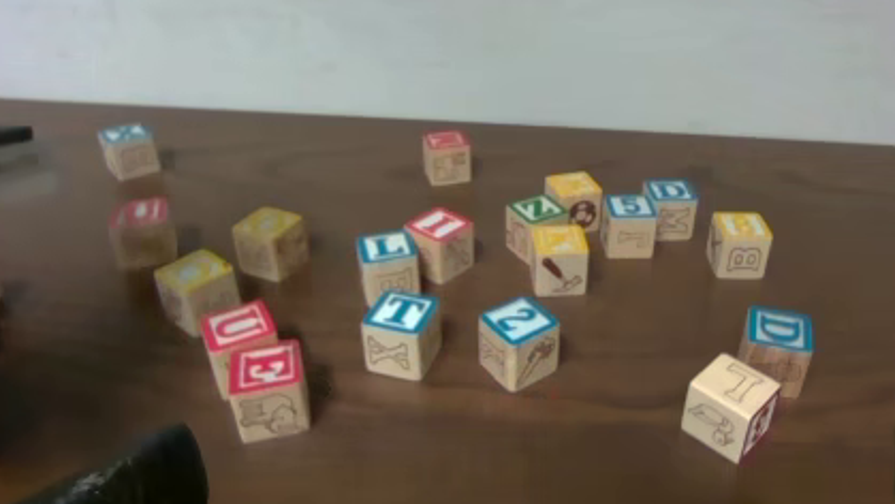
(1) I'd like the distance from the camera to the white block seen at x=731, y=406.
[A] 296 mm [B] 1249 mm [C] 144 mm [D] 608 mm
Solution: A
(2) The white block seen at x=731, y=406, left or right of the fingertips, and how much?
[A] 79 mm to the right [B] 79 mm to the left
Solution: A
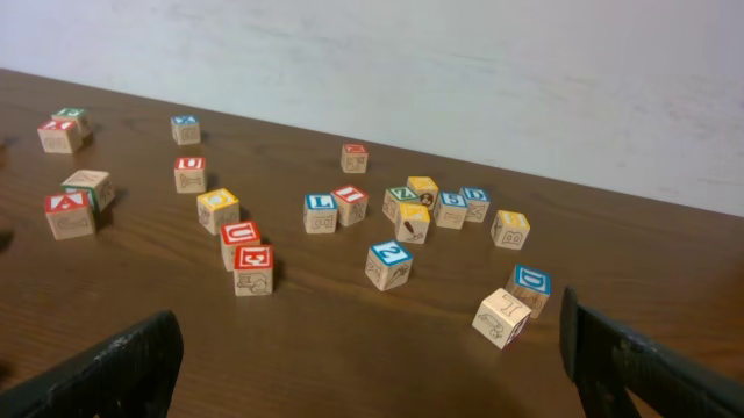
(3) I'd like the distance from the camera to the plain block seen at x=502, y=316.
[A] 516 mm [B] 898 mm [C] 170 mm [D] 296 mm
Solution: D
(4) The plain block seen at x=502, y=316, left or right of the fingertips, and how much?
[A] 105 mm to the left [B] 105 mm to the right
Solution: B
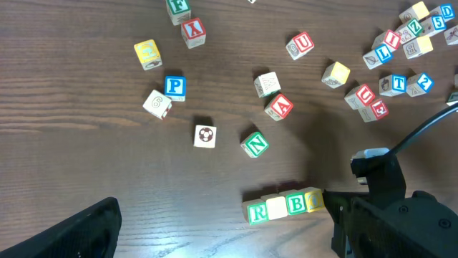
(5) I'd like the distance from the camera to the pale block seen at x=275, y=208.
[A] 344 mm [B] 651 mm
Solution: A
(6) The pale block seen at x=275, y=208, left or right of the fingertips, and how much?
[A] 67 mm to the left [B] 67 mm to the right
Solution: B
